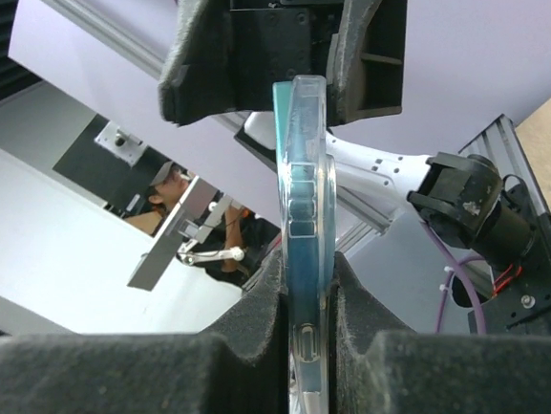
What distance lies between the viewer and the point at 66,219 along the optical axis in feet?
10.489

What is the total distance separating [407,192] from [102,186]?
39.42 inches

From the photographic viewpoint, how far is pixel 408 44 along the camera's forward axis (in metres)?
0.628

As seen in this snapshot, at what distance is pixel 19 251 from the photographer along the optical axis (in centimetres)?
295.1

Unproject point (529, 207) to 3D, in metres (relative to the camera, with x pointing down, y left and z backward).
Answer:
(0.000, -0.310, -0.477)

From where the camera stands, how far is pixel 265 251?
1.826 metres

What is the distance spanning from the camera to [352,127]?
74.2 centimetres

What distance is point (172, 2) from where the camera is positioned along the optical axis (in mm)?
711

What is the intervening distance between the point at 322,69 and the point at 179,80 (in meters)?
0.089

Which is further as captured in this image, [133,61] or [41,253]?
[41,253]

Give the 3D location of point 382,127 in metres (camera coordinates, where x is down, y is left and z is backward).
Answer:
(-0.141, -0.192, -0.729)

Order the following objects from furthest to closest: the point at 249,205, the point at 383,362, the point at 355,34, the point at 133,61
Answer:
1. the point at 249,205
2. the point at 133,61
3. the point at 355,34
4. the point at 383,362

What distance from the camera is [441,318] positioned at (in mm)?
515

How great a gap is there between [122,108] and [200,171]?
23.3cm

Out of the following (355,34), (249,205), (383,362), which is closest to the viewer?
(383,362)

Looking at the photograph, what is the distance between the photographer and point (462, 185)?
0.408 m

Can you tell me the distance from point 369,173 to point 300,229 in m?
0.413

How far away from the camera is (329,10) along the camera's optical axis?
206mm

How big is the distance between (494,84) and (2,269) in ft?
10.280

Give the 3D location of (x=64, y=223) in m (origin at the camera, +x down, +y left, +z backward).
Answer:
(0.121, 1.537, -3.176)

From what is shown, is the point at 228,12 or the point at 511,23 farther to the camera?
the point at 511,23

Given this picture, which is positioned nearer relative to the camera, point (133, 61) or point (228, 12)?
point (228, 12)

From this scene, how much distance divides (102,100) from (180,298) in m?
2.366
